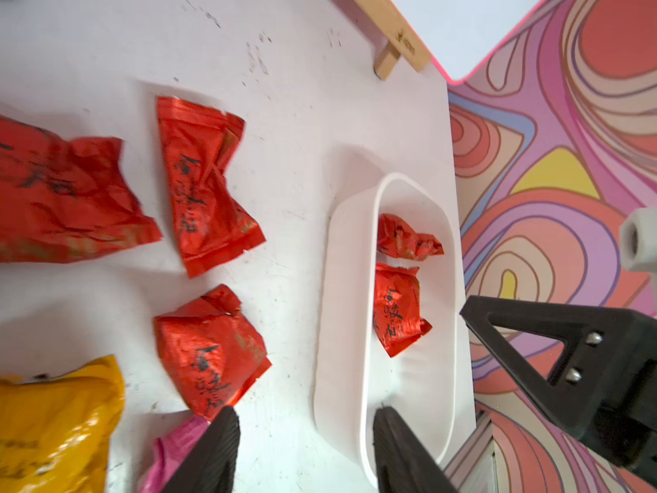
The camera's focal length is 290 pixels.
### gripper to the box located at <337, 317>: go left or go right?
right

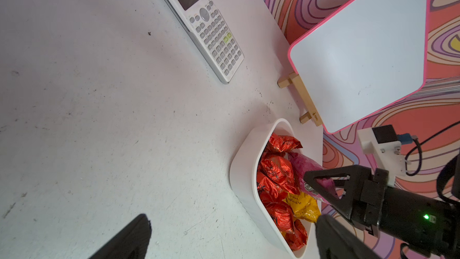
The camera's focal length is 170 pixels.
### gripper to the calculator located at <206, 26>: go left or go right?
left

